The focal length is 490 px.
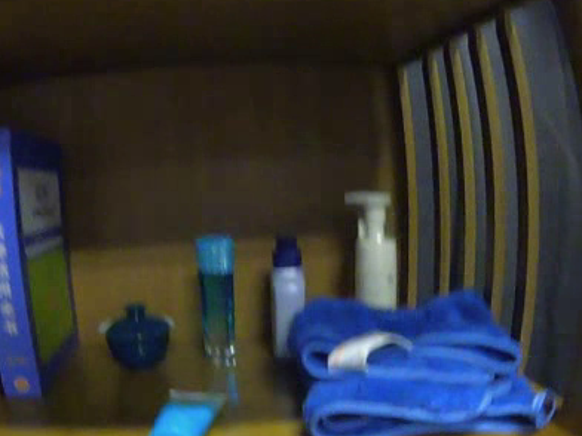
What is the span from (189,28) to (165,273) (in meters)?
0.308

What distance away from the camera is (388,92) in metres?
0.584

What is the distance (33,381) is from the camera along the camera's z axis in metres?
0.356

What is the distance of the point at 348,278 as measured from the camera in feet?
1.894

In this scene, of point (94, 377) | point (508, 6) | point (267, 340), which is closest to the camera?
point (508, 6)

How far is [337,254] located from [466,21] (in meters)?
0.336

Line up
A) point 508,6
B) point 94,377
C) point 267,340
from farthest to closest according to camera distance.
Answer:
point 267,340 → point 94,377 → point 508,6

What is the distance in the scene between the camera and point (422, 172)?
55.4cm

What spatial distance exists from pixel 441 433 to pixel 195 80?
48.2 centimetres

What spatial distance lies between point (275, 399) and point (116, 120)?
38.8 cm

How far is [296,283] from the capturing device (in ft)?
1.513

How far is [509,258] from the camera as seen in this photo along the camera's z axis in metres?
0.395

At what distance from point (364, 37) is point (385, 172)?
0.629 ft

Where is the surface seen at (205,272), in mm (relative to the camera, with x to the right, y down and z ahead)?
(-80, 58, 452)

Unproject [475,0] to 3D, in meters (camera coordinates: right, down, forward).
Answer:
(0.160, -0.213, 0.347)

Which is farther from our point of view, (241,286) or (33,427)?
(241,286)

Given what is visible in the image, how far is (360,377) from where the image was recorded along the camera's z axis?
291mm

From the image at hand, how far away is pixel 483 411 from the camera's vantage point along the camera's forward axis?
27.8 centimetres

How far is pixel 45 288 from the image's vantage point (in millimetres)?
415

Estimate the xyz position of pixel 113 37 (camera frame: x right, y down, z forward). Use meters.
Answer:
(-0.156, -0.202, 0.409)

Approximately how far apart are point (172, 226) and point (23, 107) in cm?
24.8

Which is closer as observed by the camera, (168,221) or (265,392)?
(265,392)

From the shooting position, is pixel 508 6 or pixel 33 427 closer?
pixel 33 427
